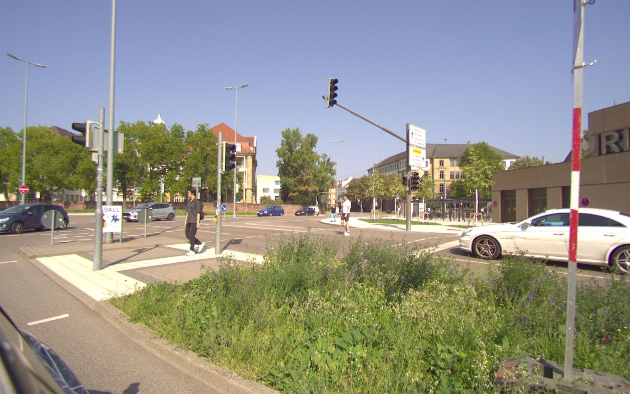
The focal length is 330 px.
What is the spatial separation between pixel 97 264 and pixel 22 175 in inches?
3068

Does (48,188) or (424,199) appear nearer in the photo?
(424,199)

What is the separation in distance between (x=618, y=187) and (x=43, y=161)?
84.4 m

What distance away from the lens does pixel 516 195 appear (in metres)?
27.6

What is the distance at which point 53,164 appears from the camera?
6569 cm

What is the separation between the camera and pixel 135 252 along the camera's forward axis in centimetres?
982

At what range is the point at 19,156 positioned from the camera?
6651 cm

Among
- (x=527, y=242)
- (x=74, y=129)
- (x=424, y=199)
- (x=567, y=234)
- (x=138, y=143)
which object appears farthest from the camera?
(x=138, y=143)

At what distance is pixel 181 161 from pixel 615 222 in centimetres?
7451

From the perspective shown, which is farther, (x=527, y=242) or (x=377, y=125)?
(x=377, y=125)

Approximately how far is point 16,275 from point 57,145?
74319mm

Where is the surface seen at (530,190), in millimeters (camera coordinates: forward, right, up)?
(26580, 17925, 395)

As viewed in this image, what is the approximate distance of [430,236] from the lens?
15.4 meters

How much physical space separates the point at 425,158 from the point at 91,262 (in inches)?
691

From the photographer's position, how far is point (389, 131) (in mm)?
17457

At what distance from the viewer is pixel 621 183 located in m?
19.7

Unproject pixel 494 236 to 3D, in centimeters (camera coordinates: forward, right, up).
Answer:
(864, 487, -105)

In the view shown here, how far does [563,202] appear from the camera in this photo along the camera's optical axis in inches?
909

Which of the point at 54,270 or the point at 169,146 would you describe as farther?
the point at 169,146

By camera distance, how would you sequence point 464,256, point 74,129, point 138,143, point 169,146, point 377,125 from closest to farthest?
point 74,129 → point 464,256 → point 377,125 → point 169,146 → point 138,143

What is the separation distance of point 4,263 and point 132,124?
6933 centimetres

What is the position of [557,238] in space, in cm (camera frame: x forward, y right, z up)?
(774, 585, -97)

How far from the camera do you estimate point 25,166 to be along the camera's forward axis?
228 ft
